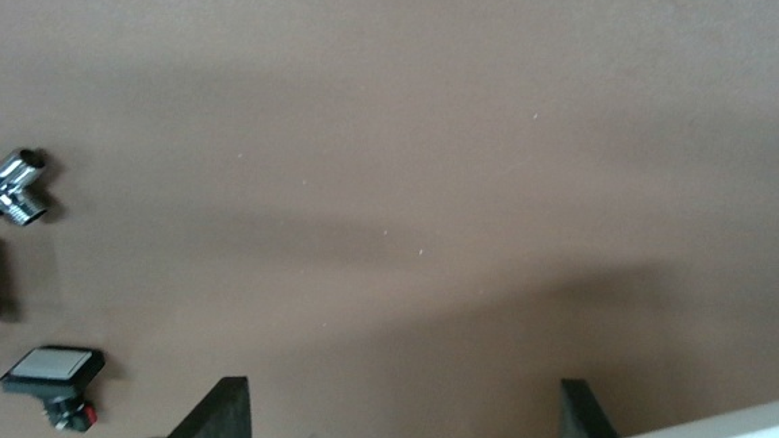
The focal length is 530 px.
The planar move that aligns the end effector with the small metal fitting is 24.0 centimetres left and 7.5 centimetres up.
